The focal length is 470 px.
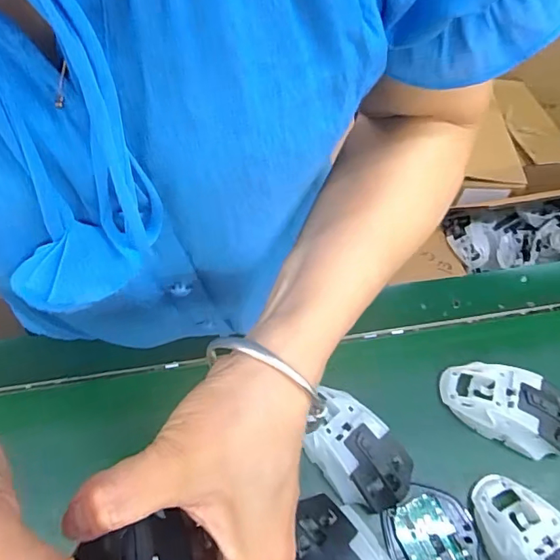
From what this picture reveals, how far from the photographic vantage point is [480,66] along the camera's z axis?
0.222 metres

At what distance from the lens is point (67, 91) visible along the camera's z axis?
0.504ft

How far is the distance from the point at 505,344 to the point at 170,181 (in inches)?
18.18

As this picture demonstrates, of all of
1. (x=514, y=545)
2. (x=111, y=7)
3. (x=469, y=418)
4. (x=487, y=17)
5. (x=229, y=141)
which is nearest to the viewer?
(x=111, y=7)

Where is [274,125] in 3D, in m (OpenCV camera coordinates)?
(-0.003, -0.060, 0.177)

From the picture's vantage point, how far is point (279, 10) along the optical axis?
0.148 metres

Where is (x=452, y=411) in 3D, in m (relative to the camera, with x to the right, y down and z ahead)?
(0.156, 0.118, 0.471)

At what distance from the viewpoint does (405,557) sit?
41.3 cm

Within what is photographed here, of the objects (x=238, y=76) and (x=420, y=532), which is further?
(x=420, y=532)

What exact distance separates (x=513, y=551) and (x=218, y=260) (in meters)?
0.334

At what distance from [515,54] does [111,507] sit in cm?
25.3

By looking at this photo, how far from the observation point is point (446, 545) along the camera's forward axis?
41.5 cm

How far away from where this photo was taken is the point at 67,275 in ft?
0.648

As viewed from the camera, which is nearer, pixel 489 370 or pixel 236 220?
pixel 236 220

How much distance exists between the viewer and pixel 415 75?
23.2 cm

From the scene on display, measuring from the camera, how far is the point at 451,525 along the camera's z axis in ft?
1.389

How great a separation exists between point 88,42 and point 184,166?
5.8 centimetres

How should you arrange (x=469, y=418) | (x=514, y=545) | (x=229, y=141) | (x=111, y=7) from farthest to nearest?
(x=469, y=418) → (x=514, y=545) → (x=229, y=141) → (x=111, y=7)

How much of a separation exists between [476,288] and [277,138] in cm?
42.3

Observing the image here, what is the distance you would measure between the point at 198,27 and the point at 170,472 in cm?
15.6

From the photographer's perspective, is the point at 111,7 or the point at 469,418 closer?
the point at 111,7

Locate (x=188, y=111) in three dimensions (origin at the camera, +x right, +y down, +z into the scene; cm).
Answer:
(-3.4, -6.2, 16.6)

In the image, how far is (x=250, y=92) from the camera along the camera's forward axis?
16.3 centimetres
